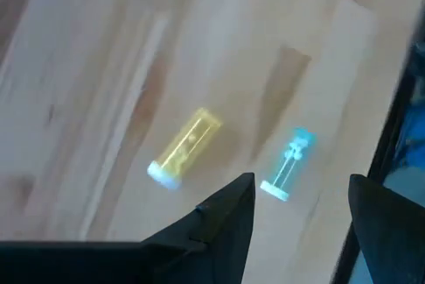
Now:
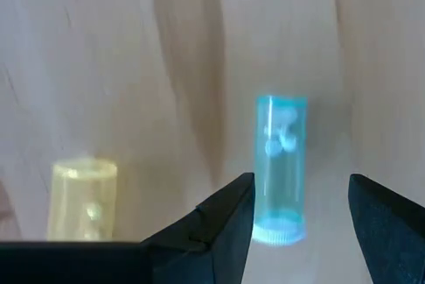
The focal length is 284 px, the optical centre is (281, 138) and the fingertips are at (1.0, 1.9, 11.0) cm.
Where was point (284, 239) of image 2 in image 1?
[282, 198]
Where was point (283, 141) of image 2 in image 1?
[296, 154]
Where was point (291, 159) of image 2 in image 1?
[295, 164]
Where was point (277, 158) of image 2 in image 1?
[289, 160]
